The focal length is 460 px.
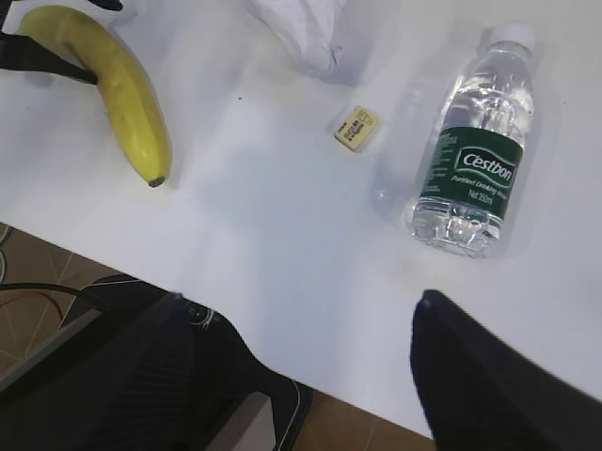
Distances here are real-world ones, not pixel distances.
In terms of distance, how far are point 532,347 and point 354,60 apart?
0.873 ft

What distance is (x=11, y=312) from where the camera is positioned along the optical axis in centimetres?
121.8

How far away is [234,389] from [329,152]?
0.668 metres

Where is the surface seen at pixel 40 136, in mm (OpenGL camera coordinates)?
(-226, 61, -402)

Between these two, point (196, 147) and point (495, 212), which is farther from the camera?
point (196, 147)

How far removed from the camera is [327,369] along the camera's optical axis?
354 mm

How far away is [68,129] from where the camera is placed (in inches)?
15.79

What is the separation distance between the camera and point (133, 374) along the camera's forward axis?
0.270 feet

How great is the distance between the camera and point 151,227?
0.382m

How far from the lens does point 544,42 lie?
1.261 ft

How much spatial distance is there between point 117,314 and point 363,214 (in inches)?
29.49

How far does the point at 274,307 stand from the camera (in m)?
0.364

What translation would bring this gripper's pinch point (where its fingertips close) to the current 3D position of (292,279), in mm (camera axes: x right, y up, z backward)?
(-7, -32, -246)

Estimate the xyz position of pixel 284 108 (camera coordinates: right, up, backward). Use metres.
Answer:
(-0.015, 0.084, -0.390)

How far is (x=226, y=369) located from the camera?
939 mm

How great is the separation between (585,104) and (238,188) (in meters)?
0.288

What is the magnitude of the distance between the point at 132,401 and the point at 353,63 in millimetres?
355

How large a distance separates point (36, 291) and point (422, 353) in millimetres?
1345

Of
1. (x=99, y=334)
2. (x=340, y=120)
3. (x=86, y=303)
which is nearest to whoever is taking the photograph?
(x=340, y=120)

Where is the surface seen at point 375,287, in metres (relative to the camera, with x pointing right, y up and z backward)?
(0.057, -0.062, -0.361)

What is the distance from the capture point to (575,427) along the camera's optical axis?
2.49 inches

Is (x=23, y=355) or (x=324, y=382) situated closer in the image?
(x=324, y=382)

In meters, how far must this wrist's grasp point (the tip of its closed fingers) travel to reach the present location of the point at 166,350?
0.036

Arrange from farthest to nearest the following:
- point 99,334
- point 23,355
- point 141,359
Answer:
point 23,355
point 99,334
point 141,359

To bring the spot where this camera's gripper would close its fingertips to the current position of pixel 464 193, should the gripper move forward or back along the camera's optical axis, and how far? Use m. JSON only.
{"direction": "forward", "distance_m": 0.188}

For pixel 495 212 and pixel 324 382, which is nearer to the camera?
pixel 495 212

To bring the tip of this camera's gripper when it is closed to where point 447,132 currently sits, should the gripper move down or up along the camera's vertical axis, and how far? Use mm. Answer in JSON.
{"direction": "up", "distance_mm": 79}
